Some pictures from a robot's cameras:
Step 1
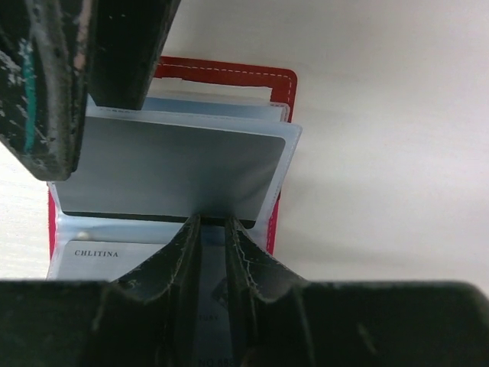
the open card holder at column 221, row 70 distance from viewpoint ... 14.2 centimeters.
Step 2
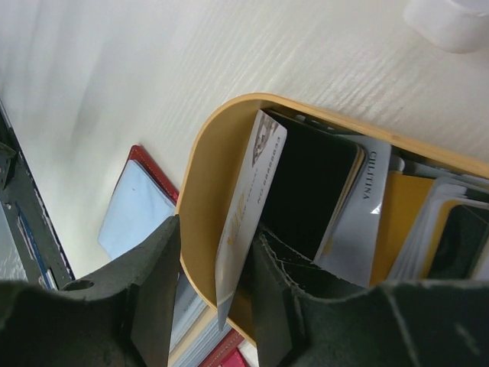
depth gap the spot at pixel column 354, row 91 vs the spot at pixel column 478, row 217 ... 4.8 centimeters.
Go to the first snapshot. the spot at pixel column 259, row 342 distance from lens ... 5.6 centimeters.
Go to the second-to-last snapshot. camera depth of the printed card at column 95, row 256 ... 13.8 centimeters.
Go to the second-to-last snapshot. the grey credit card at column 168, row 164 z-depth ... 13.2 centimeters.
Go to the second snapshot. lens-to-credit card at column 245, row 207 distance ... 14.1 centimeters.
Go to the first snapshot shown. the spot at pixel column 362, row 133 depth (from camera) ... 16.0 centimeters.
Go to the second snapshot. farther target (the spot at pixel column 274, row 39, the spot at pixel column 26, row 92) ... The spot at pixel column 26, row 92.
